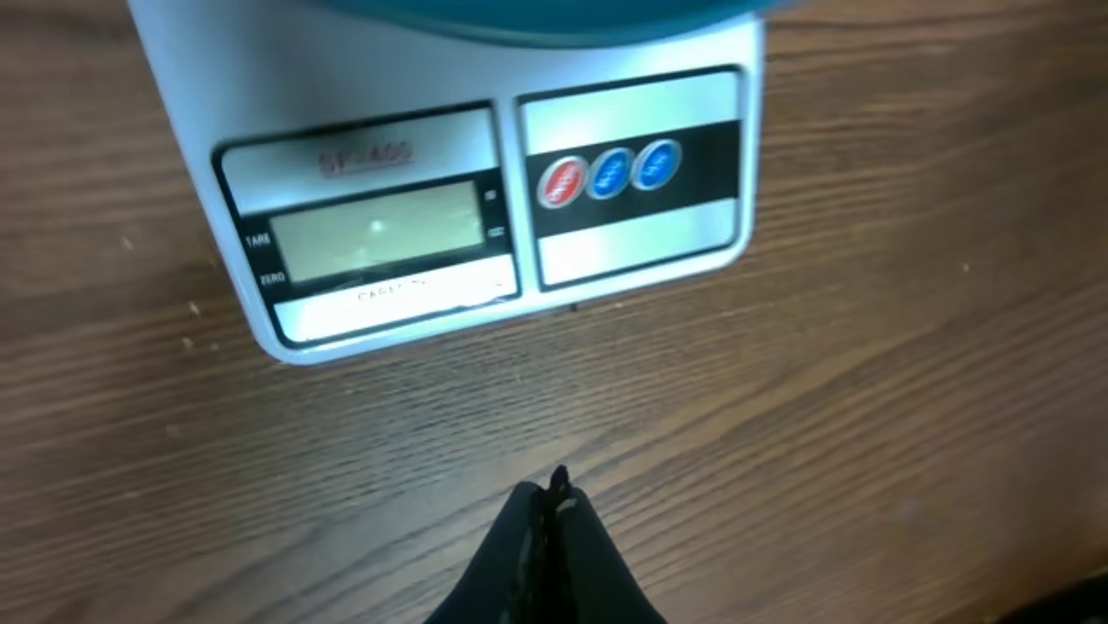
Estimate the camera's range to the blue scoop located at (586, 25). 14.3 cm
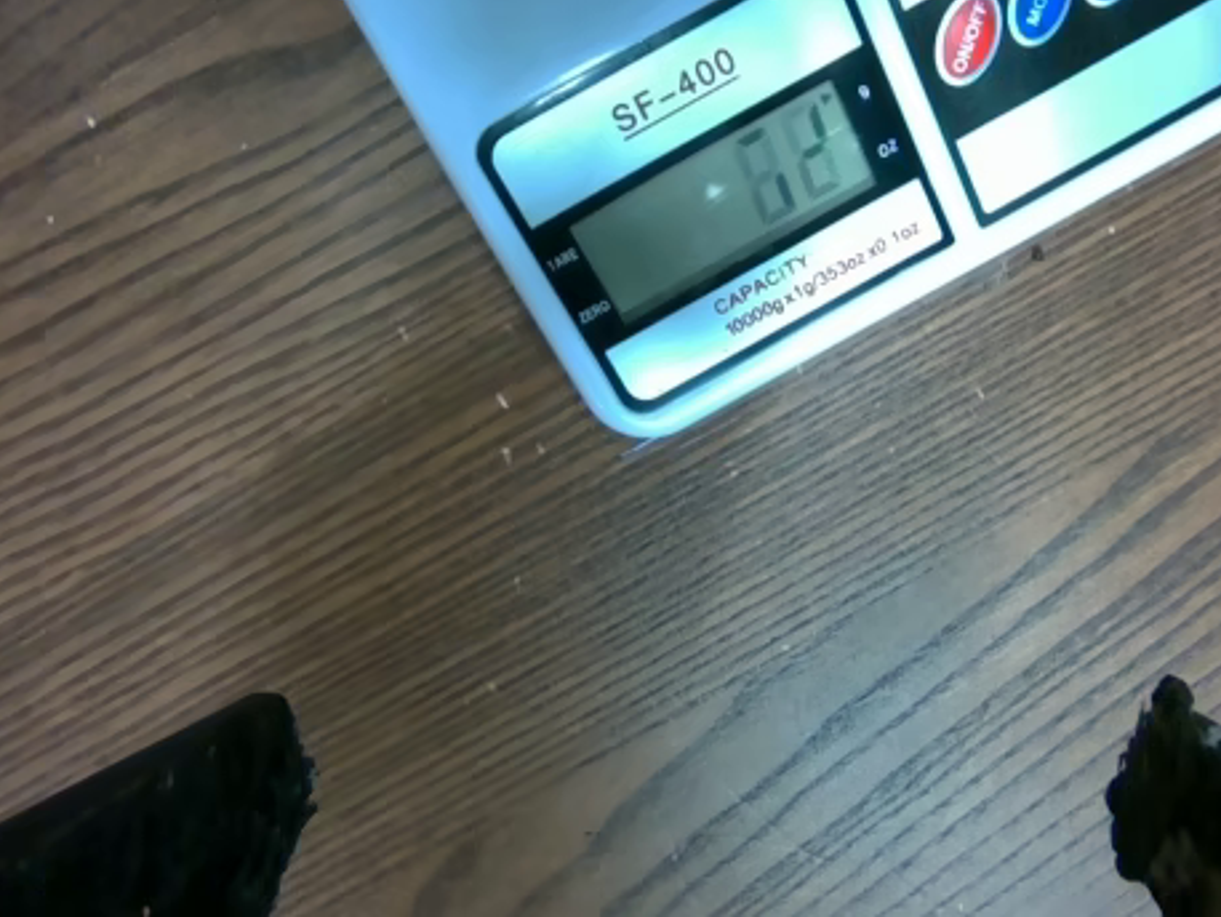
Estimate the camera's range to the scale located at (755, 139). 14.8 cm
